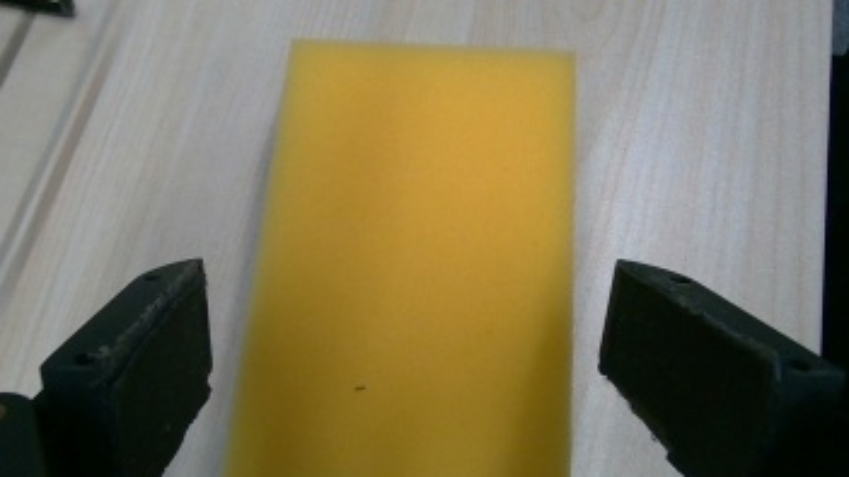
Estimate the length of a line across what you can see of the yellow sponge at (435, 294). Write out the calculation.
Actual span ≈ 6.7 cm
Endpoints: (256, 287), (570, 300)
Span in the image = √((570 − 256)² + (300 − 287)²) = 314 px
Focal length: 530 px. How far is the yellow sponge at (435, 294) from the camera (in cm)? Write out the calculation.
Distance from the camera = focal length × actual span ÷ span in the image = 530 × 6.7 ÷ 314 = 11.3 cm
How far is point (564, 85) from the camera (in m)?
0.121
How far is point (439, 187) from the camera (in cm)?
11.6
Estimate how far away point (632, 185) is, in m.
0.150
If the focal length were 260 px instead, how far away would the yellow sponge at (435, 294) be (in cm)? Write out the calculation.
Distance from the camera = focal length × actual span ÷ span in the image = 260 × 6.7 ÷ 314 = 5.5 cm
